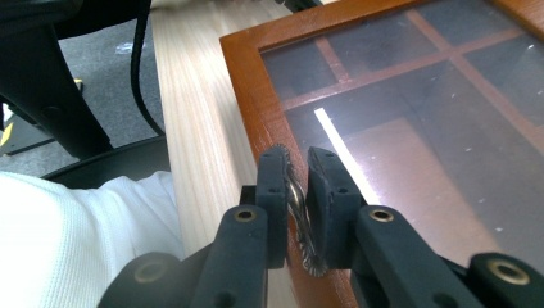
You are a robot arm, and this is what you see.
1. Is the point at <22, 218> nearer to the point the photo was taken from than the point at <110, 54>?
yes
2. What's the front-to-back distance from the point at <338, 263> to the point at <185, 104>, relative to the camera in inches? Roughly is fine. Don't use digits.
six inches
3. Roughly how far is the point at <46, 105> from the point at <488, 25> in the actual scene in inches? Roughly is fine. Don't use digits.
eighteen inches
4. The point at <46, 105> vs the point at <488, 25>: how much deeper into the scene is the first in inches? Roughly is fine. Don't use digits.
six inches
5. Find the distance between the point at <110, 54> and the point at <338, 263>. [inches] Roughly is fine. Don't use digits.
sixty-three inches
6. Could you work out the distance between the point at <302, 119> and the point at <22, 218> in inches? Roughly is fine. Don't use digits.
nine inches
